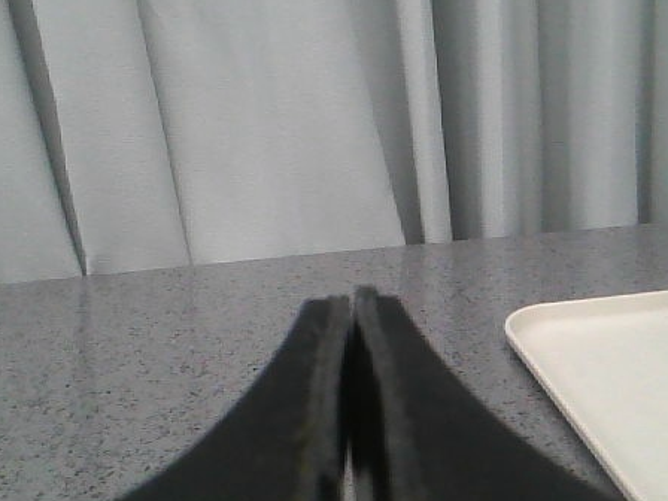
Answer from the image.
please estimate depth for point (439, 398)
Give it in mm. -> about 86 millimetres
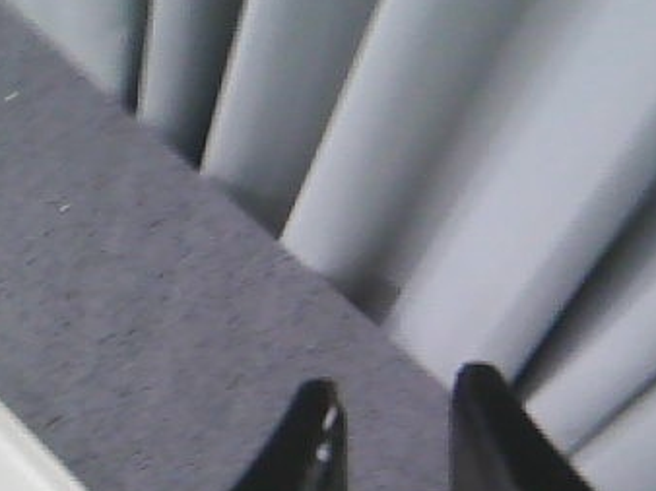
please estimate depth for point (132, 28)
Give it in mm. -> about 669 millimetres
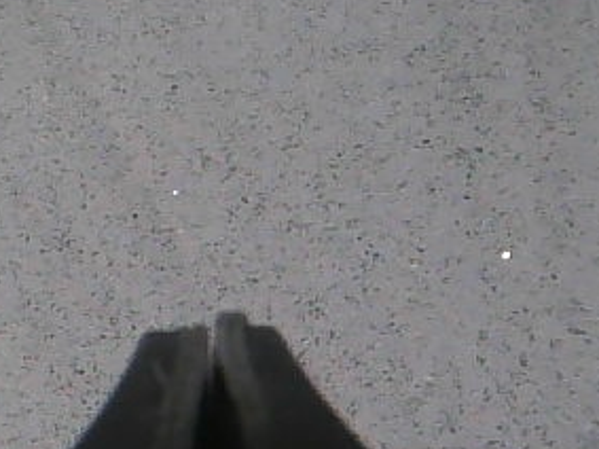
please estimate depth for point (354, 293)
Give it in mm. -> about 450 millimetres
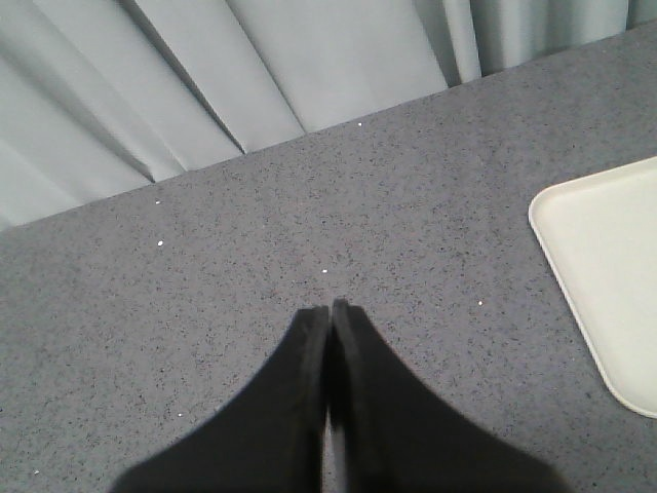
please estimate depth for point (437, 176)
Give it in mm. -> about 552 millimetres
